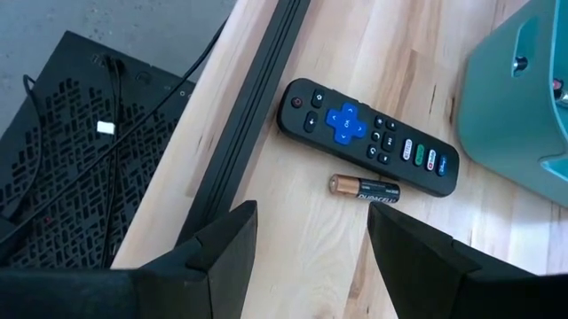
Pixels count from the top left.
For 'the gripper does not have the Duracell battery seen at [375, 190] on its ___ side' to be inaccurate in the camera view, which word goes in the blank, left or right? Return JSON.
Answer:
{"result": "right"}
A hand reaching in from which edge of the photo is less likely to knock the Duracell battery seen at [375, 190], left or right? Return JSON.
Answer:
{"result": "left"}
